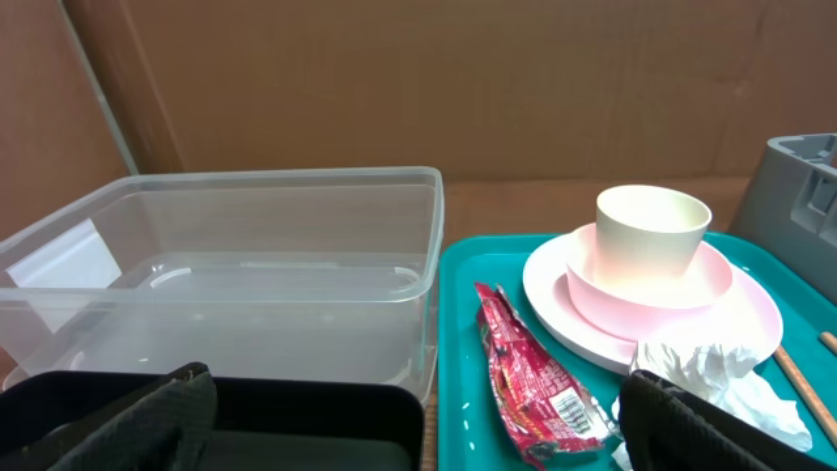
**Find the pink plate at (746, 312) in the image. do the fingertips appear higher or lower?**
lower

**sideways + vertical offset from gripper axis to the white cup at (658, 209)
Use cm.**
right 17.7 centimeters, then down 4.8 centimeters

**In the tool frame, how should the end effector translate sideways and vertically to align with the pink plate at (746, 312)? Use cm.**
right 24.2 centimeters, then down 11.5 centimeters

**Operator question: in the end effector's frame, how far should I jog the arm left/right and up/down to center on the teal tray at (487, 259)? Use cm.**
right 6.7 centimeters, then down 13.5 centimeters

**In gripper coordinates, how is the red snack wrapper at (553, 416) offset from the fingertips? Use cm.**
right 8.1 centimeters, then down 13.6 centimeters, then forward 10.9 centimeters

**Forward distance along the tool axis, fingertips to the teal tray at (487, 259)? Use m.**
0.300 meters

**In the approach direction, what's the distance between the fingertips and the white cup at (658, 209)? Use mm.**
220 millimeters

